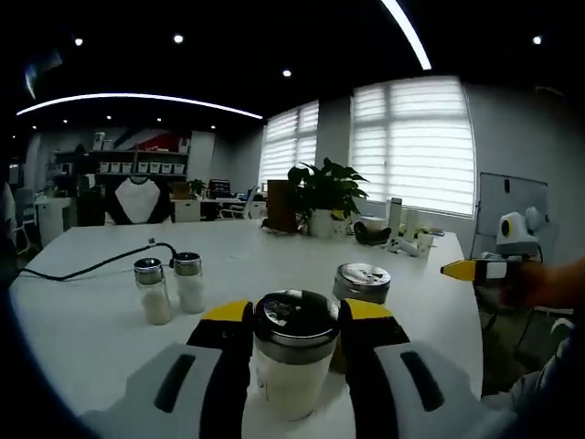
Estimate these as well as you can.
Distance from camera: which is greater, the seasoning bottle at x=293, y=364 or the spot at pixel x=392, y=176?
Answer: the spot at pixel x=392, y=176
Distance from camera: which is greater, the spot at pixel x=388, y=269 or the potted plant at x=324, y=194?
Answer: the potted plant at x=324, y=194
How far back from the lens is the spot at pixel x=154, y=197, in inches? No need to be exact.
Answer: 37 in
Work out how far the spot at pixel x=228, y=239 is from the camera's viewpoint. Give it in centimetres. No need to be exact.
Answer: 69 cm
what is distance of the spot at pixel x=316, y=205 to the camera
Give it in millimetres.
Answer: 873 mm
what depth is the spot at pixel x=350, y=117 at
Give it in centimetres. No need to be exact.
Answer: 246 cm
